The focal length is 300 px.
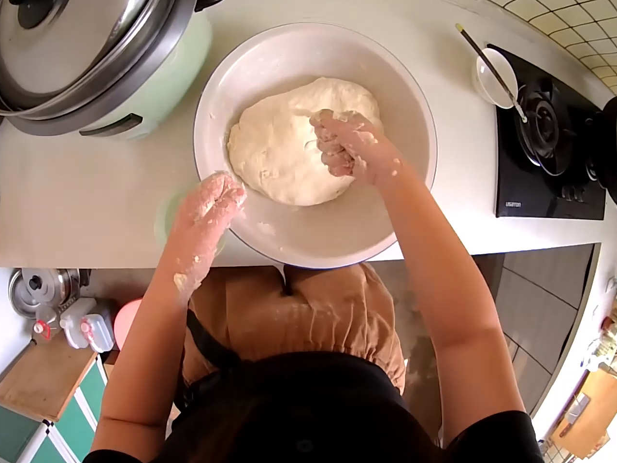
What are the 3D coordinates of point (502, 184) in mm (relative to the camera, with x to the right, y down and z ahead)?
(443, -107, 564)

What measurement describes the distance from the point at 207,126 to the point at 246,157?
0.262 feet

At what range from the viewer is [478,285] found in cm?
27.5

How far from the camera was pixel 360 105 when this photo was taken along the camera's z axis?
42.9cm

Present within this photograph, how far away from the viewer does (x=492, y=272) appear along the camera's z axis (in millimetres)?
1342

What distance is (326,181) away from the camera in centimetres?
47.1

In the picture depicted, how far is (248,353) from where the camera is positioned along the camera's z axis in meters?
0.346

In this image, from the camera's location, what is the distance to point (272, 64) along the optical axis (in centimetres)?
40.3

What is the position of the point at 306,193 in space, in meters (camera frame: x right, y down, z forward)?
(-0.003, -0.060, 0.469)

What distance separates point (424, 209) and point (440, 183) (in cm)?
27.0

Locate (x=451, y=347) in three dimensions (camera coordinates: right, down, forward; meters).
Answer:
(0.161, 0.121, 0.280)

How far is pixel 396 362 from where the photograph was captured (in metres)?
0.389

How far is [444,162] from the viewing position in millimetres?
512

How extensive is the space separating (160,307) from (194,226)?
87mm

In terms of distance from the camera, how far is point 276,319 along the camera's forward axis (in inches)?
14.86
